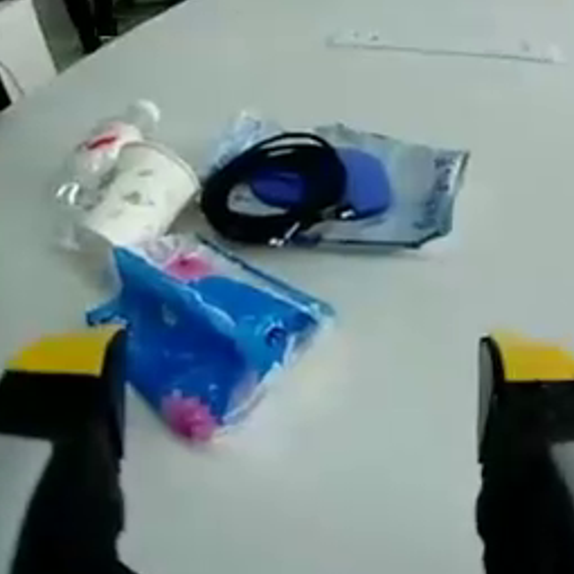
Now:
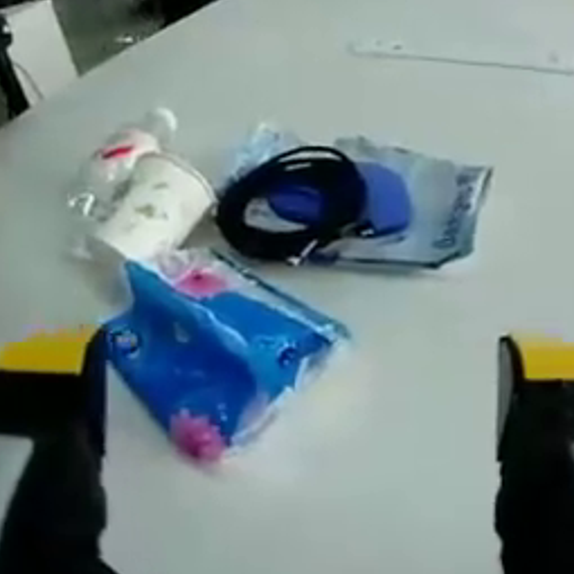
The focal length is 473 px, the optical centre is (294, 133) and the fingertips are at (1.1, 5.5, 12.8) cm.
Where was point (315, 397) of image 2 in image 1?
[301, 374]
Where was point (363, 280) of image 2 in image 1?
[345, 260]
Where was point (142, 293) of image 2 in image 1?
[131, 278]
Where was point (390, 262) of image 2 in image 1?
[371, 242]
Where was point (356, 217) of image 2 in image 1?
[337, 200]
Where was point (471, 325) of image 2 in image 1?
[450, 301]
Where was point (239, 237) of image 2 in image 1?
[223, 222]
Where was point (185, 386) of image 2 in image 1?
[175, 367]
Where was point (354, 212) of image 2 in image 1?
[335, 196]
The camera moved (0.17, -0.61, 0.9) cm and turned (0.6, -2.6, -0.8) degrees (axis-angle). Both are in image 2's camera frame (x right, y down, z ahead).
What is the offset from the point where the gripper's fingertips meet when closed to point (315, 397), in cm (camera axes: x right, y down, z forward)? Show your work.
Match in image 1: (301, 374)
Lens distortion: too large to triangulate
Estimated depth ≈ 22.3 cm
Right of the camera ≈ 1.1 cm
Down from the camera ≈ 14.0 cm
From the fingertips = (right, down, depth) − fingertips = (1.1, 14.0, 22.3) − (1.1, 5.5, 12.8) = (0.0, 8.5, 9.5) cm
Is that point where the fingertips would close? no
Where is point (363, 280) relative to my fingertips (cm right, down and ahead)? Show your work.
Match in image 1: (345, 260)
Lens distortion: too large to triangulate
Estimated depth ≈ 28.9 cm
Right of the camera ≈ 4.4 cm
Down from the camera ≈ 9.4 cm
From the fingertips = (right, down, depth) − fingertips = (4.4, 9.4, 28.9) − (1.1, 5.5, 12.8) = (3.3, 3.9, 16.1) cm
Is that point where the fingertips would close? no
